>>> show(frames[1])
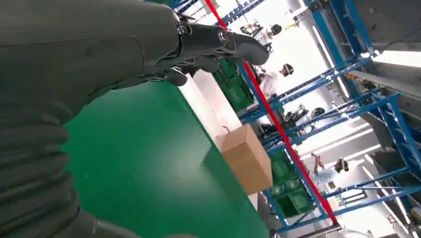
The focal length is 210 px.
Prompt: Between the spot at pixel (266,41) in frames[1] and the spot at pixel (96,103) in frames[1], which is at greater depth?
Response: spot at pixel (266,41) in frames[1]

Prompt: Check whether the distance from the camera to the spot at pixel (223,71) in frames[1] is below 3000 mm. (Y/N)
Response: Y

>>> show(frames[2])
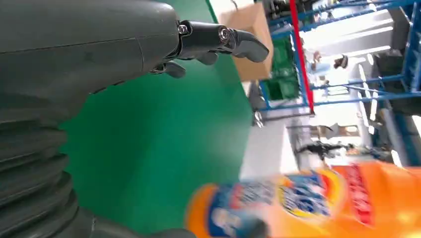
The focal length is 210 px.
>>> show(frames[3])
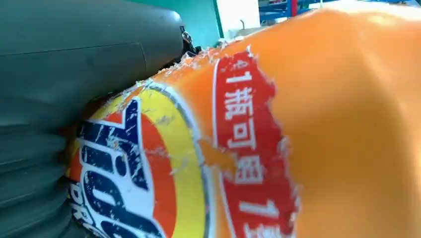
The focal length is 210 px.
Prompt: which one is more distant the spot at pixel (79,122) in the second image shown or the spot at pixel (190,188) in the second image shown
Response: spot at pixel (190,188) in the second image shown

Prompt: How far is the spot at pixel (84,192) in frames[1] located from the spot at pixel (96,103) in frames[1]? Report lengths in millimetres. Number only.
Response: 173

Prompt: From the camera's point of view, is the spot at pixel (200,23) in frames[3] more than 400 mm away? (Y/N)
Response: Y

